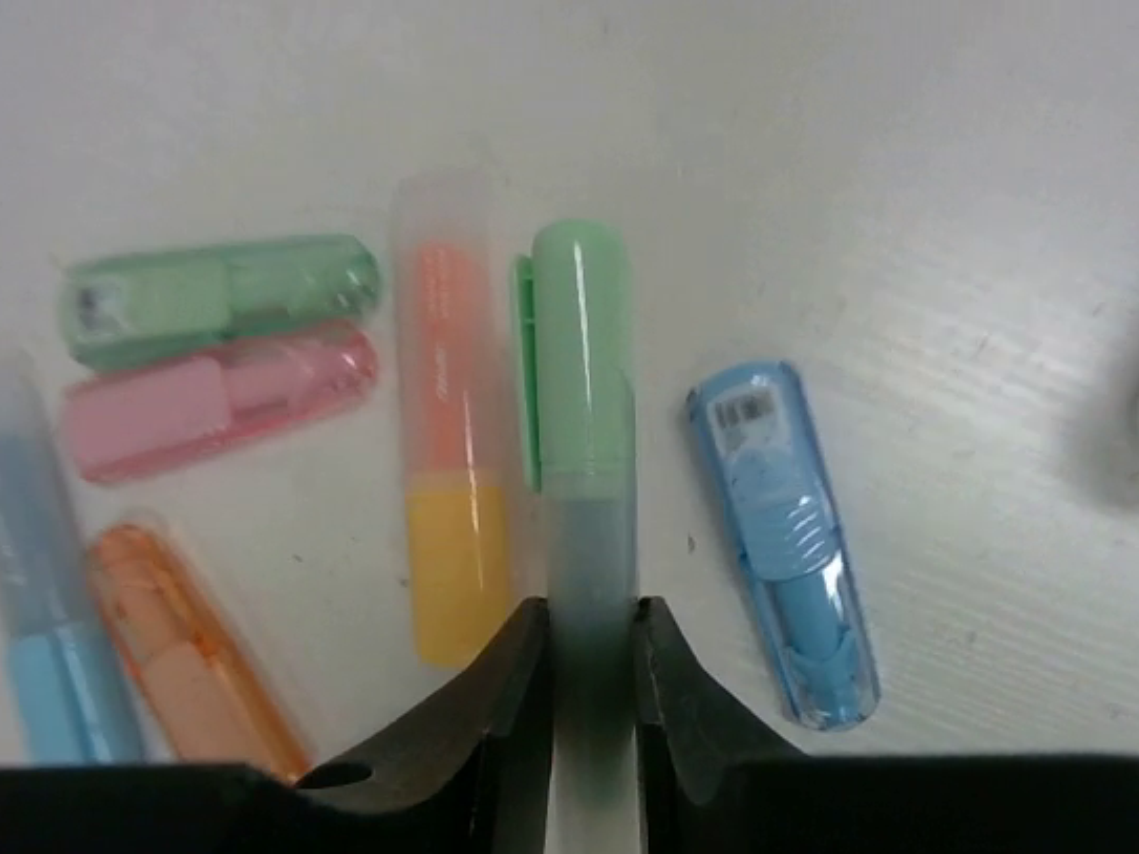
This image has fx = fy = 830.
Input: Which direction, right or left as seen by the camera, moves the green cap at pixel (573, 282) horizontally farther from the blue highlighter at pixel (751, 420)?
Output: left
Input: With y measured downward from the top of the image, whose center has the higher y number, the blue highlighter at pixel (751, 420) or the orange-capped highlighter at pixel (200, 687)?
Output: the orange-capped highlighter
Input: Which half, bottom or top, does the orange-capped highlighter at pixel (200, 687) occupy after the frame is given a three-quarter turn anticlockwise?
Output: top
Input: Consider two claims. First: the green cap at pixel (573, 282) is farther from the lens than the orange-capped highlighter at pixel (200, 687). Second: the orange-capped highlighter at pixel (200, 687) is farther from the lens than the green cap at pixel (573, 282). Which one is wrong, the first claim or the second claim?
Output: the first claim
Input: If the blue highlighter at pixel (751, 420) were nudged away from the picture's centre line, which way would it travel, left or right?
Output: right
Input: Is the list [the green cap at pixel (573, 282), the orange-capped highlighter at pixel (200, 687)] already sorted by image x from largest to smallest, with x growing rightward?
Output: yes
